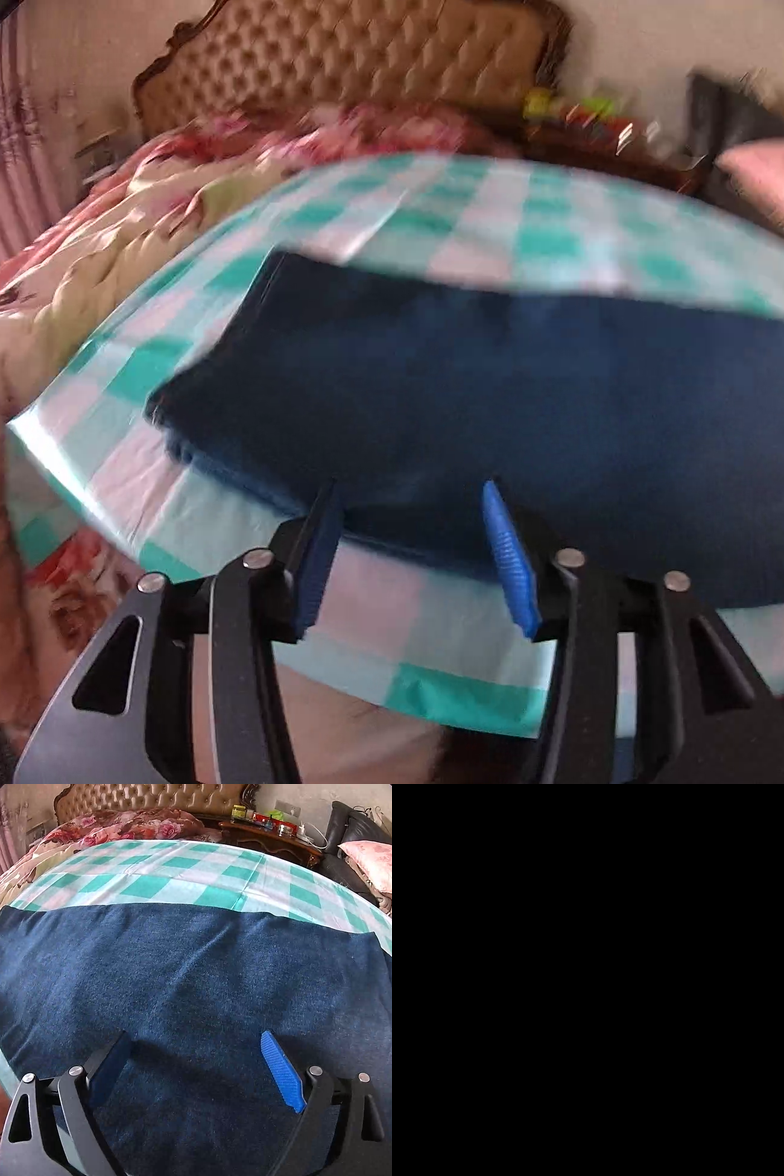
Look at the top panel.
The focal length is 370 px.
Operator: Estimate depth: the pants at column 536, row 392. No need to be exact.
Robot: Somewhere near 18 cm.
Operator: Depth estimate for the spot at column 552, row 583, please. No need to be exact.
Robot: I'd say 6 cm.
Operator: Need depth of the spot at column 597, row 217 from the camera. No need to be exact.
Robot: 34 cm or so.
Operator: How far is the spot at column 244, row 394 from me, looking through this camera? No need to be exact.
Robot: The camera is 17 cm from the spot at column 244, row 394.
